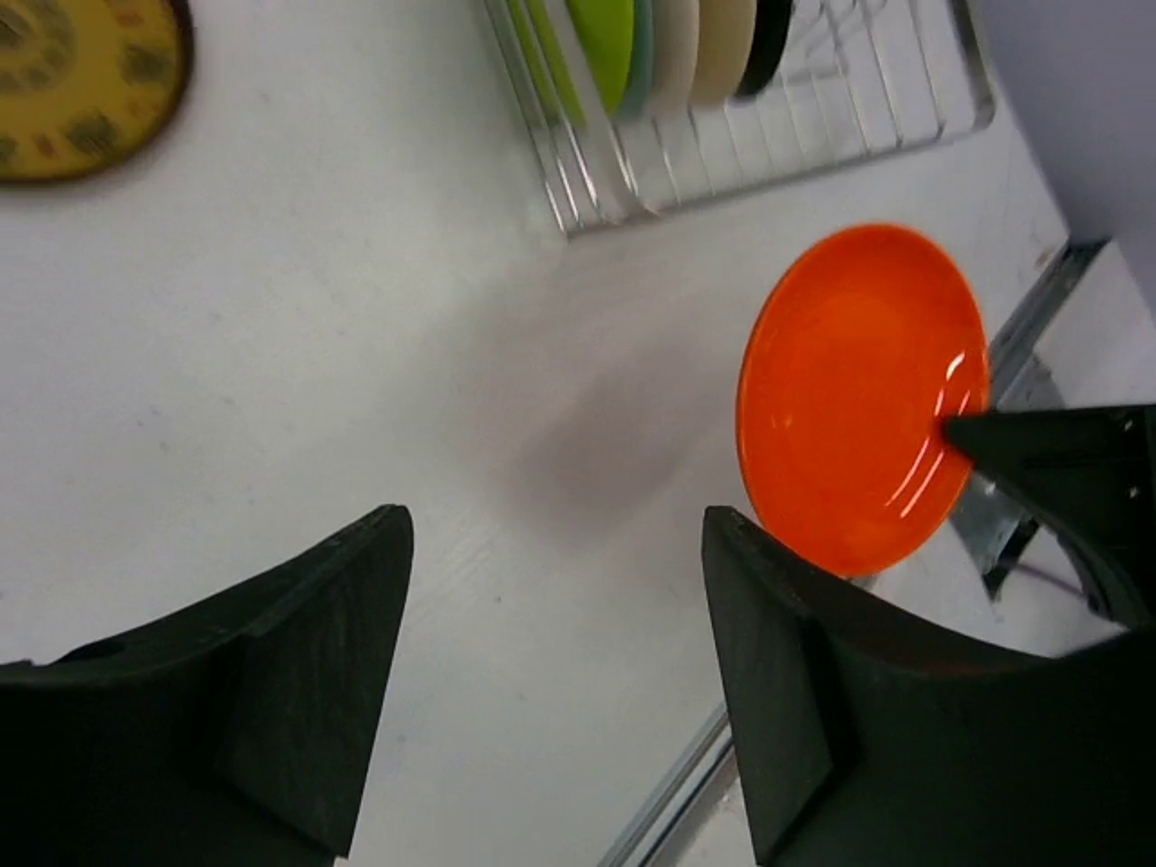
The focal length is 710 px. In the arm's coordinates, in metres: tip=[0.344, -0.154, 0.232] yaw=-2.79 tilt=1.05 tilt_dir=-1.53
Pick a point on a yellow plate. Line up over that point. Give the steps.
Yellow plate: pixel (94, 71)
Spot straight below the gripper: (355, 512)
Error right in the picture ≈ -0.118 m
Error up in the picture ≈ 0.196 m
Picture right, in the arm's axes = (cos(yaw), sin(yaw)) = (cos(-2.79), sin(-2.79)) = (-0.939, -0.344)
Picture up, in the arm's axes = (-sin(yaw), cos(yaw)) = (0.344, -0.939)
Move = error right * picture right + error up * picture up = -0.118 * (-0.939, -0.344) + 0.196 * (0.344, -0.939) = (0.178, -0.143) m
New position = tip + move = (0.344, -0.154) + (0.178, -0.143) = (0.522, -0.297) m
Distance to move = sqrt(0.178^2 + (-0.143)^2) = 0.228 m
Lined up to begin with (within 0.02 m)? 0.228 >= 0.02, so no
